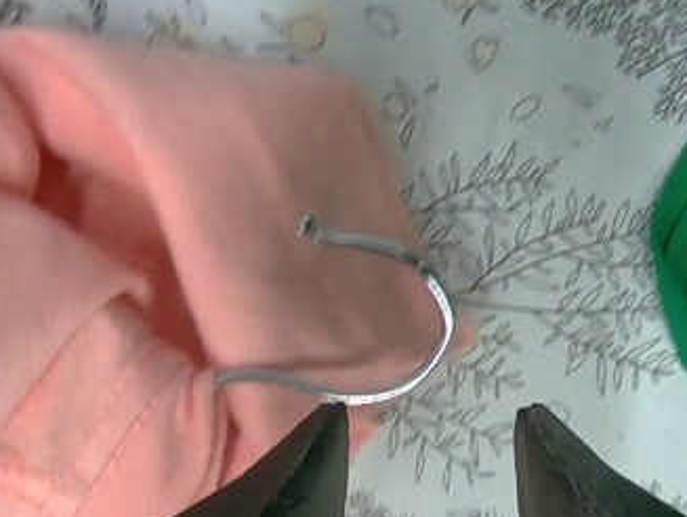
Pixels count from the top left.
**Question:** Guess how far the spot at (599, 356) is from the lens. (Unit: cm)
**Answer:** 19.1 centimetres

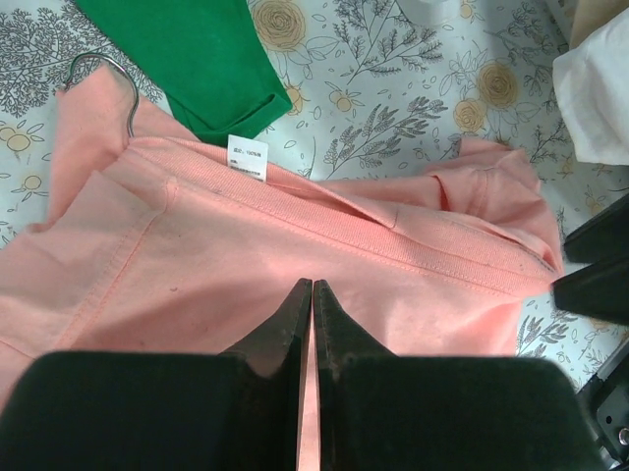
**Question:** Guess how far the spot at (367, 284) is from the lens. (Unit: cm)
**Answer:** 21.8 centimetres

